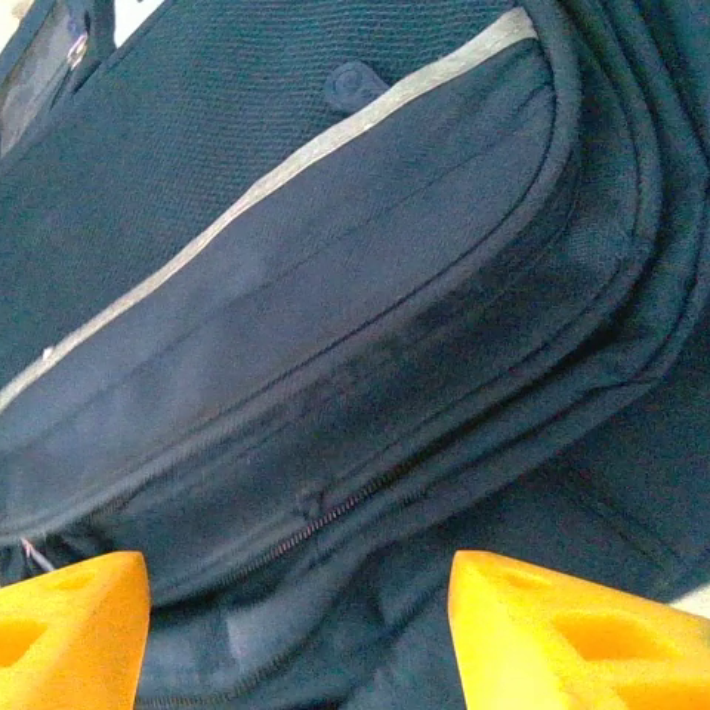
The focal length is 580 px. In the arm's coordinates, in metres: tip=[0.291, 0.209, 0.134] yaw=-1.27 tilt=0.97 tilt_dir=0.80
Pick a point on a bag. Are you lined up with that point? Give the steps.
Bag: at (266, 295)
Going straight down, the gripper lands at: (441, 579)
Offset right in the picture ≈ -0.026 m
Offset up in the picture ≈ 0.069 m
Picture right, in the arm's axes = (cos(yaw), sin(yaw)) = (cos(-1.27), sin(-1.27)) = (0.296, -0.955)
Picture up, in the arm's axes = (-sin(yaw), cos(yaw)) = (0.955, 0.296)
Move = offset right · picture right + offset up · picture up = -0.026 · (0.296, -0.955) + 0.069 · (0.955, 0.296) = (0.058, 0.045) m
New position = tip + move = (0.291, 0.209) + (0.058, 0.045) = (0.349, 0.254) m
Length of the move = √(0.058² + 0.045²) = 0.073 m
Lined up (within 0.02 m)? 0.073 ≥ 0.02, so no
